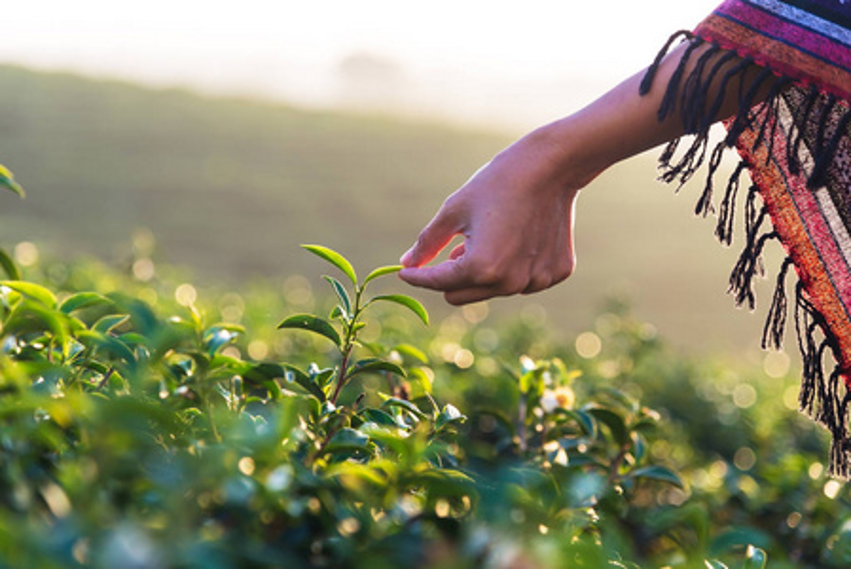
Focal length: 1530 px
How far is the green leaf seen at (x=311, y=327) from me, looking through this camera? Use m. Roughly is fine. 1.3
How far is the spot at pixel (x=844, y=224) from me, looking through this camera? Use m. Roughly is fine. 1.4
How far is the spot at pixel (x=493, y=196) from me, looking through this camera? Use m. Roughly is fine. 1.3
How far is the spot at pixel (x=525, y=255) from me, looking through this camera? Use m. Roughly is fine. 1.3
How far is the spot at pixel (x=745, y=294) from me, looking through this camera? Use m. Roughly is fine. 1.5
